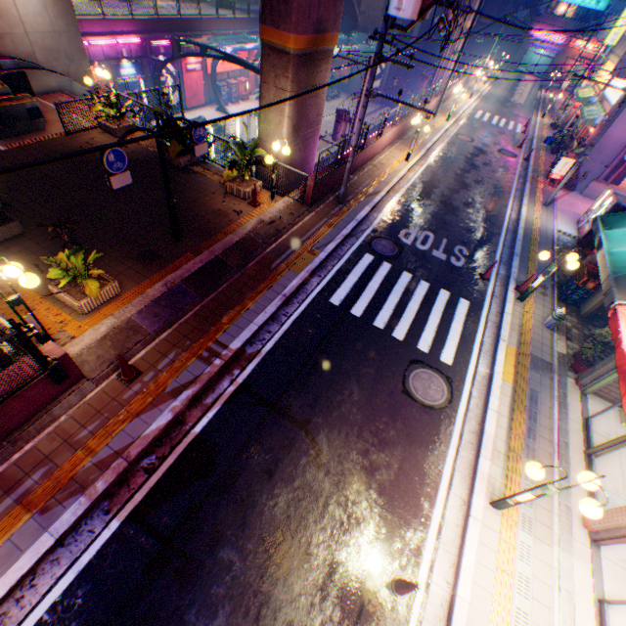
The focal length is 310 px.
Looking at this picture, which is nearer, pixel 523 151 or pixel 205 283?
pixel 205 283

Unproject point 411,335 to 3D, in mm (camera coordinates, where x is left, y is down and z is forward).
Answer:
(-3013, 675, 9594)

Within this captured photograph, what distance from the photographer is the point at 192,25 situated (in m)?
28.8

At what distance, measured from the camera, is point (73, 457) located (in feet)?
19.2

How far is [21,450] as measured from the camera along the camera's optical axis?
5.79 m

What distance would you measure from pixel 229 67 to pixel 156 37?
9479mm

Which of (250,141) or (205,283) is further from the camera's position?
(250,141)

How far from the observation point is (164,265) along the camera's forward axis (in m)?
9.21

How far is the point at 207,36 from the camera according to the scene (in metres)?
29.6

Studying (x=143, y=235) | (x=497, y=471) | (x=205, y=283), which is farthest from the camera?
(x=143, y=235)

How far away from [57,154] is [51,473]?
12276mm

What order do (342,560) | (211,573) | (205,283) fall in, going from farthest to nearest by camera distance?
(205,283) → (342,560) → (211,573)

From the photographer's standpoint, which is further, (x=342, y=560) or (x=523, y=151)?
(x=523, y=151)

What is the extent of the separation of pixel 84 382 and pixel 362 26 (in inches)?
2138

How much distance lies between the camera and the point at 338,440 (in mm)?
7105

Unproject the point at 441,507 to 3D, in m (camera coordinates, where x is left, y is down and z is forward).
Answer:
(-2.70, 4.07, 6.56)

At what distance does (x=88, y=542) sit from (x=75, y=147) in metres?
14.2

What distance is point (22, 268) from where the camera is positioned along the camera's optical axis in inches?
219

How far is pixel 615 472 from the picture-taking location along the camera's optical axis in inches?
296

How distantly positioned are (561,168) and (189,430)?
23.5m

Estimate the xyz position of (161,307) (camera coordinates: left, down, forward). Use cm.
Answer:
(397, -14, 823)

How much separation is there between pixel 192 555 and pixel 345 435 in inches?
143

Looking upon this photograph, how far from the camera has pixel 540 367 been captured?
934 centimetres
